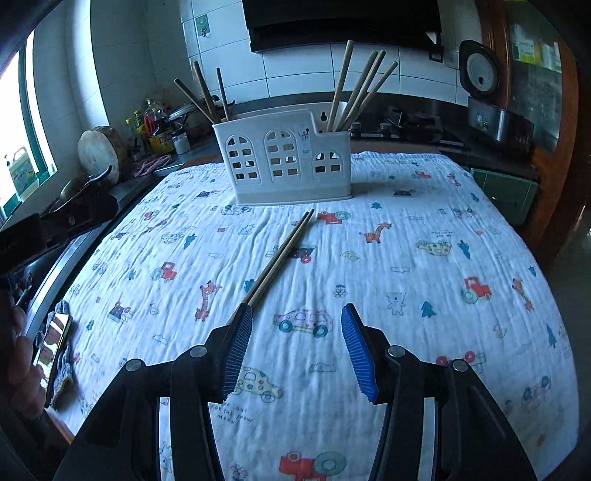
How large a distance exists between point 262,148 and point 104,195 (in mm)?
227

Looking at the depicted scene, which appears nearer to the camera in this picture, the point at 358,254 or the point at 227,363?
the point at 227,363

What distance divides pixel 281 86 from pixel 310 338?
3.761 feet

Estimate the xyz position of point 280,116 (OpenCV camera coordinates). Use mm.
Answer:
(-19, -174, 256)

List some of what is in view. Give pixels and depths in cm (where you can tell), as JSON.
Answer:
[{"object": "holder", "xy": [284, 163], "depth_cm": 30.5}, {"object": "rice cooker", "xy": [495, 107]}, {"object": "grey cloth", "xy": [65, 369]}]

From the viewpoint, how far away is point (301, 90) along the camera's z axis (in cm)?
91.4

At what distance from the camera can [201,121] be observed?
0.893 metres

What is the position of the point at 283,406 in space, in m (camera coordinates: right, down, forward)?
(-0.008, 0.117, 0.144)

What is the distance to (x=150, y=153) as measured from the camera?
2.651 feet

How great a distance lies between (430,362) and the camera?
14.8 cm

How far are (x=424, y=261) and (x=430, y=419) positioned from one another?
0.549 ft

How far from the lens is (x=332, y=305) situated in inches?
8.13

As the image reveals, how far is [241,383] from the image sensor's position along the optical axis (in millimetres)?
160

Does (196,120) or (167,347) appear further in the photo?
(196,120)

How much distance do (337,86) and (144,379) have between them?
30.0 cm

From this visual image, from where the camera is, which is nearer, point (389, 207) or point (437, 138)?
point (389, 207)

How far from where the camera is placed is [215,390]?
0.061 meters

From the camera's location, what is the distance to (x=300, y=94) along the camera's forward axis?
915 millimetres
